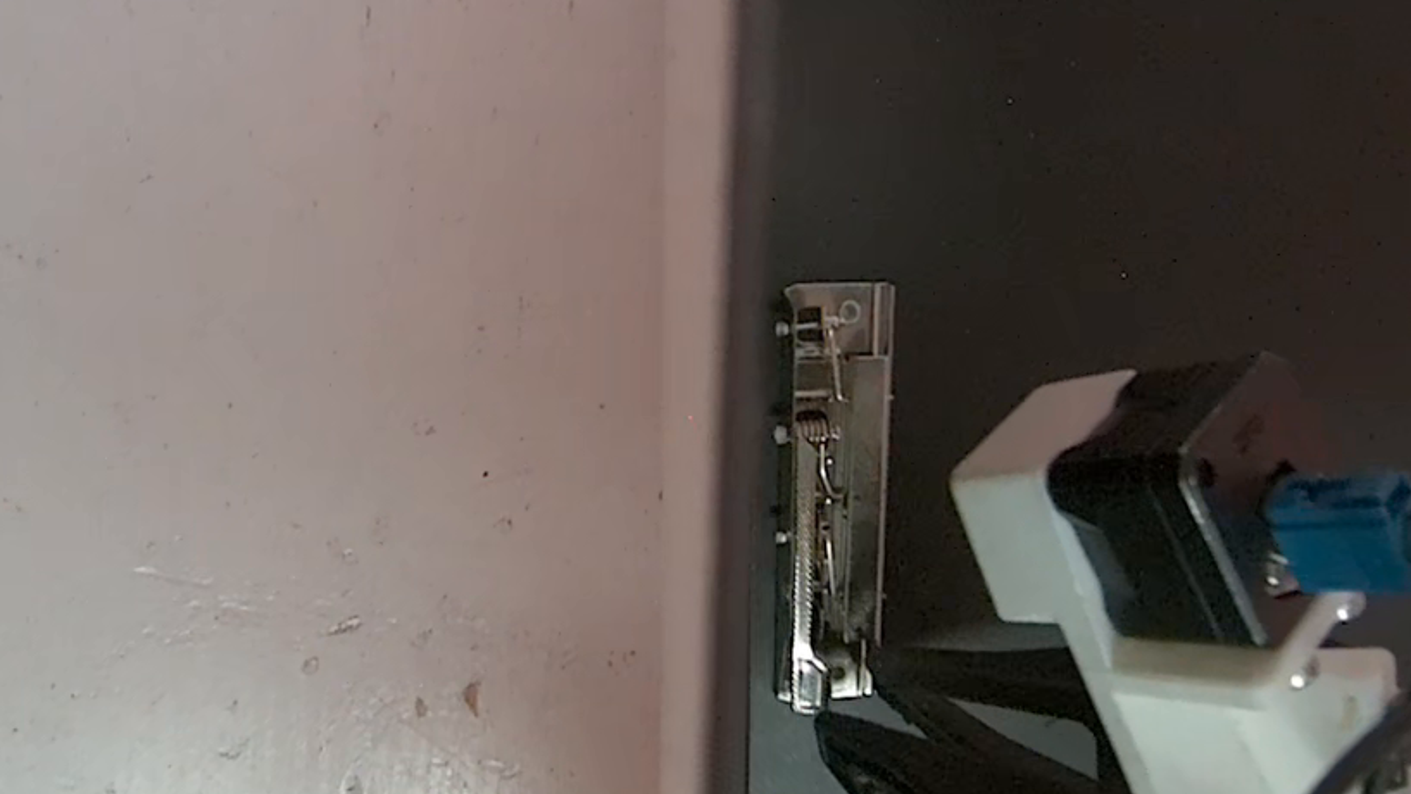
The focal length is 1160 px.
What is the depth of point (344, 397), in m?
0.261
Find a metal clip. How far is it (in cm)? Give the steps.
Location: (839, 313)
Opposite edges: (822, 707), (838, 283)
Apparent size = sqrt((838 - 822)^2 + (707 - 283)^2) = 424 px
True size: about 9.8 cm
Distance = focal length * true size / apparent size = 1160 * 9.8 / 424 = 26.8 cm
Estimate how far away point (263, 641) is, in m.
0.266
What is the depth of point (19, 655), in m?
0.255
